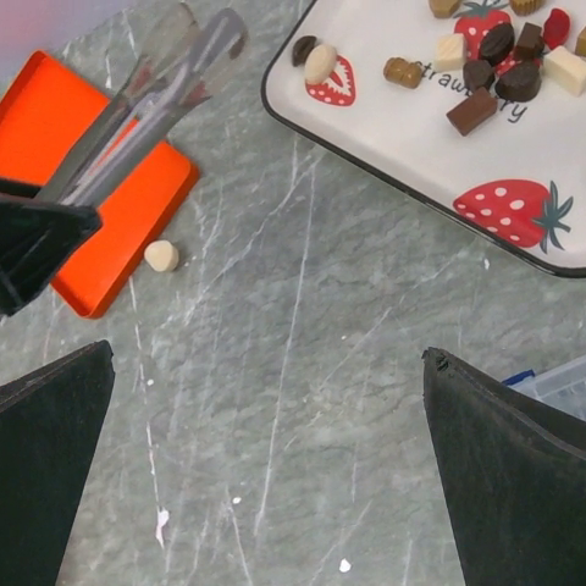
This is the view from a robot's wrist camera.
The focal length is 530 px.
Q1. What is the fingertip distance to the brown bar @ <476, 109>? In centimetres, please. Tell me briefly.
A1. Estimated at 35.9 cm.

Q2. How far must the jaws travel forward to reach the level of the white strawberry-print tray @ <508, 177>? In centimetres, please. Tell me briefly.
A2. The white strawberry-print tray is 25.8 cm ahead.

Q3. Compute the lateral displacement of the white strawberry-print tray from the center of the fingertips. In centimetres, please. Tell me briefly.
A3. Best guess: 18.4 cm to the right.

